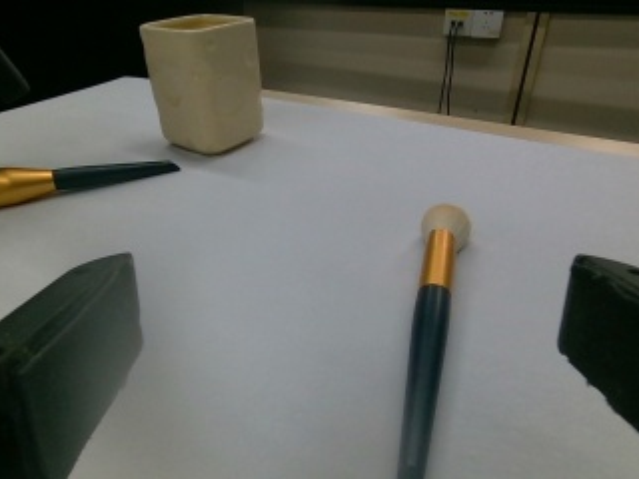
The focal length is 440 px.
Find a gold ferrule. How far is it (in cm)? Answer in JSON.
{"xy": [14, 184], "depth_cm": 32.5}
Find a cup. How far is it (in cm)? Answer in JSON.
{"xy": [202, 54], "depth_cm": 35.0}
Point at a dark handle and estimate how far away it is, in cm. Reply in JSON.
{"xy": [80, 176], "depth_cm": 34.5}
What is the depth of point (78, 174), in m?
0.344
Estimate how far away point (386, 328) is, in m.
0.215
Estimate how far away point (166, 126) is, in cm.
41.0
